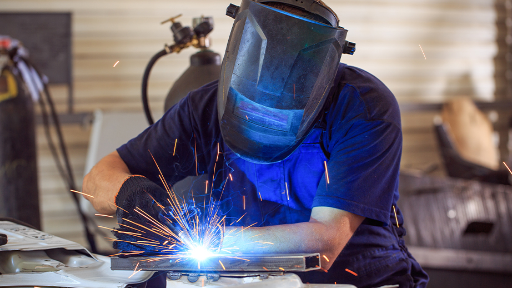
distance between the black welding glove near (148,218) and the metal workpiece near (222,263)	21.1 cm
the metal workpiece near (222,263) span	35.6 cm
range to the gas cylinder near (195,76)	156.0 cm
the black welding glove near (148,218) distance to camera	103.4 cm
